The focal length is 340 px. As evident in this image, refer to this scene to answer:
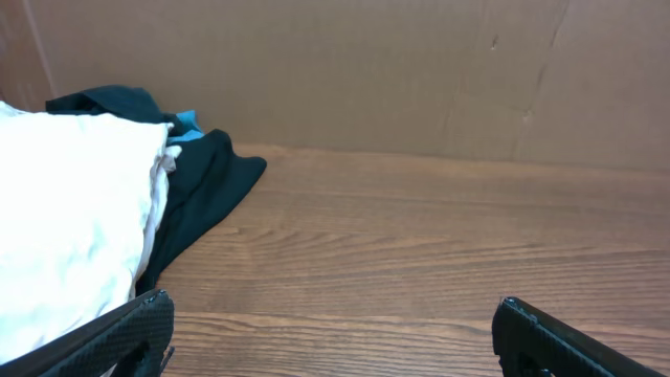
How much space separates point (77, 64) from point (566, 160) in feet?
2.882

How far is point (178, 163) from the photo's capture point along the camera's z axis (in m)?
0.419

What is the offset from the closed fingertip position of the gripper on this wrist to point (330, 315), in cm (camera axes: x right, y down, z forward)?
(-0.4, 7.8, 20.5)

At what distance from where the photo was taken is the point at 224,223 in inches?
15.79

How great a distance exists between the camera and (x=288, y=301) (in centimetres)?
31.0

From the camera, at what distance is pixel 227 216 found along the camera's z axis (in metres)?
0.414

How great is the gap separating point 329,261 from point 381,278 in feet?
0.188

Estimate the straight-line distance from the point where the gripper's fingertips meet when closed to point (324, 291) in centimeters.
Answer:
23.8

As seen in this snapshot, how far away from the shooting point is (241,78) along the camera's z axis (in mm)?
558

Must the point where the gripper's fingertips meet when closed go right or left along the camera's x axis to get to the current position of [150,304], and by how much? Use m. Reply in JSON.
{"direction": "left", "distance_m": 0.046}

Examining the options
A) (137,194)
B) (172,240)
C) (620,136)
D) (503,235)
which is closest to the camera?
(137,194)

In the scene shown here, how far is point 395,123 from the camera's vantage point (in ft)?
1.984

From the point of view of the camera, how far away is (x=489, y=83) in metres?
0.579

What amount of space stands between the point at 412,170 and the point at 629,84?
16.30 inches

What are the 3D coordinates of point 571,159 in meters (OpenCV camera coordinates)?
(0.456, -0.058, 0.654)

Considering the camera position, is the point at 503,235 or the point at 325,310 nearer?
the point at 325,310

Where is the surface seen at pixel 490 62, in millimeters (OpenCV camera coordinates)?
(257, -211, 562)

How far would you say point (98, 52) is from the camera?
0.528m

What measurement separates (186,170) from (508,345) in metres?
0.405

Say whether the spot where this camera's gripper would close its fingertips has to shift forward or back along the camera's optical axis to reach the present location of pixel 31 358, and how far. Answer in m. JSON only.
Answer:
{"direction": "back", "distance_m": 0.037}

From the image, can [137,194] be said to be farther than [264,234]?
No

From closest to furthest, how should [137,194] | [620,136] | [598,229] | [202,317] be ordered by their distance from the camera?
1. [202,317]
2. [137,194]
3. [598,229]
4. [620,136]

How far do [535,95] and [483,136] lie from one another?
10.9 centimetres

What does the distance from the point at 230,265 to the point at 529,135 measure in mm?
572

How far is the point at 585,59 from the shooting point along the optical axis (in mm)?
567

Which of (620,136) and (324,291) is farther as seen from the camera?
(620,136)

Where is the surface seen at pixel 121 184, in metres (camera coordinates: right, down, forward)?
(-0.198, -0.004, 0.312)
